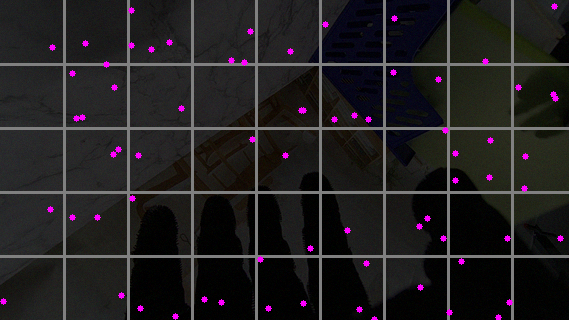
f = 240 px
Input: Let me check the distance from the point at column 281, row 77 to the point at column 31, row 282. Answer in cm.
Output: 55.4 centimeters.
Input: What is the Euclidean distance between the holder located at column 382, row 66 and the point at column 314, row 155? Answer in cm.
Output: 41.6 centimeters.
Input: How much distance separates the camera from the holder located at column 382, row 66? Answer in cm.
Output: 42.2 centimeters.
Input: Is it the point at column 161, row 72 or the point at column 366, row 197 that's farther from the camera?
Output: The point at column 366, row 197.
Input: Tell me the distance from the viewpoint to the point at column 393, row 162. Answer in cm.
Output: 94.3 centimeters.
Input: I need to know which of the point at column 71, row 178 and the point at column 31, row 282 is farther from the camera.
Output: The point at column 31, row 282.
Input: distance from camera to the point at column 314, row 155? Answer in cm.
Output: 80.7 centimeters.
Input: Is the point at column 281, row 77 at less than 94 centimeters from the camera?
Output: Yep.
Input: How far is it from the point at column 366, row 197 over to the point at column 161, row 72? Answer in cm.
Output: 72.9 centimeters.
